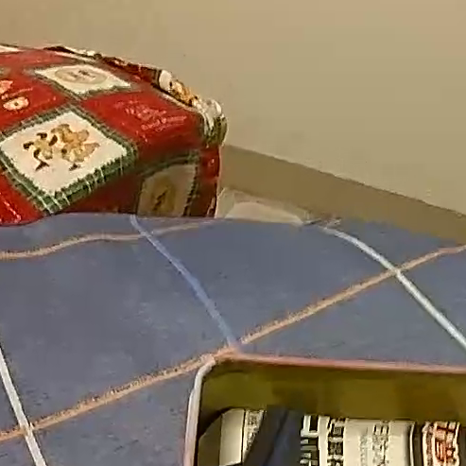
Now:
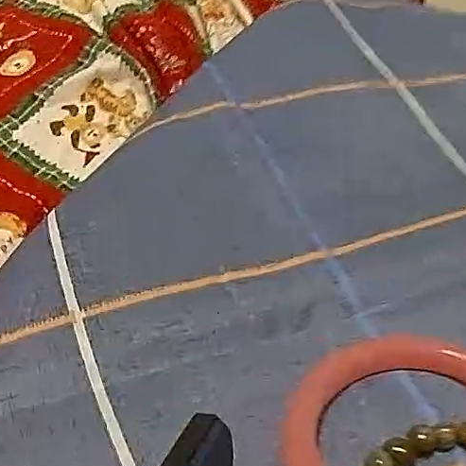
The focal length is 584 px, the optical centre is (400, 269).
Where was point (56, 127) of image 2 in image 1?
out of view
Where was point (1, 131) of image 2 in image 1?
out of view
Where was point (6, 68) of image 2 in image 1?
out of view
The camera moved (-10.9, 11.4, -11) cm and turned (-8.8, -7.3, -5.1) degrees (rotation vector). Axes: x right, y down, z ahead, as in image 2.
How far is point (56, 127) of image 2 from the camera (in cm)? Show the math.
Same point in image 1: out of view, so can't triangulate
Estimated depth: about 23.1 cm
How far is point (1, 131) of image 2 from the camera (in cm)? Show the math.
Same point in image 1: out of view, so can't triangulate
Estimated depth: about 21.5 cm
